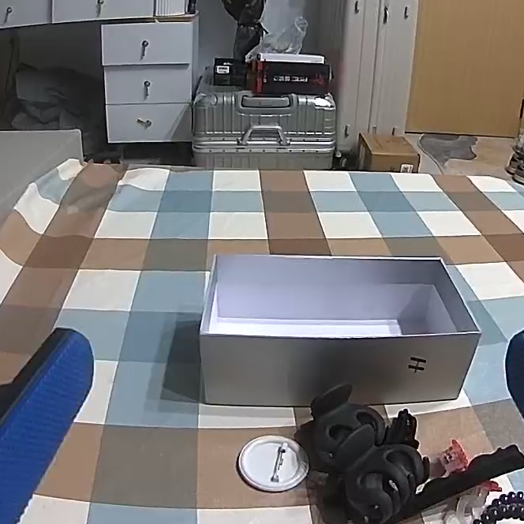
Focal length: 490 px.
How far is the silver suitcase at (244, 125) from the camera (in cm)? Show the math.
Actual size ≈ 47.4 cm
Endpoints: (192, 123), (335, 129)
Apparent size = √((335 − 192)² + (129 − 123)²) = 143 px
Distance from the camera = focal length × actual size / apparent size = 490 × 47.4 / 143 = 162.4 cm
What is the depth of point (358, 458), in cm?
23.8
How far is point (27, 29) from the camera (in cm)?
189.5
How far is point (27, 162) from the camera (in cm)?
56.2
